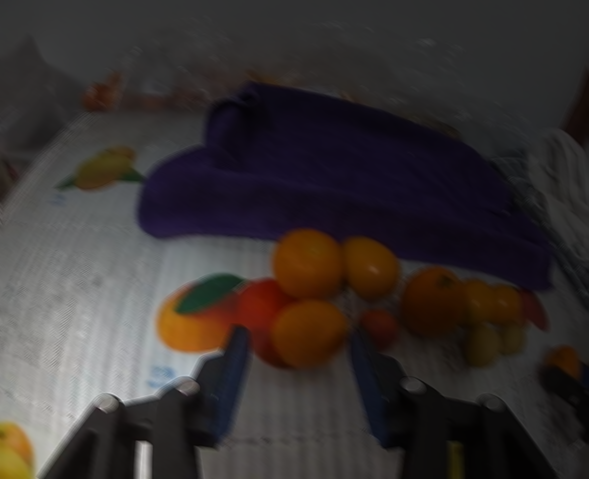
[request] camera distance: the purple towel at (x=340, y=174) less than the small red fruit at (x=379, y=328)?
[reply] no
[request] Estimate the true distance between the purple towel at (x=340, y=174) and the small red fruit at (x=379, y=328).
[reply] approx. 148 millimeters
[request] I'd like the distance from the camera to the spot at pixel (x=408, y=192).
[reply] approx. 250 millimeters
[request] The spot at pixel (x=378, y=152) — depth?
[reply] approx. 296 millimeters
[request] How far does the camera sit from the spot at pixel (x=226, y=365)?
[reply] approx. 80 millimeters
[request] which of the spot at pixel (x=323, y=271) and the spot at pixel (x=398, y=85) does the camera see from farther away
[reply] the spot at pixel (x=398, y=85)
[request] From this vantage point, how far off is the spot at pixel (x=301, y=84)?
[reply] approx. 312 millimeters
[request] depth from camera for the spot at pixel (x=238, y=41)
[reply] approx. 294 millimeters
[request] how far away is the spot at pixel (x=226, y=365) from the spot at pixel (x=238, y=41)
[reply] approx. 372 millimeters
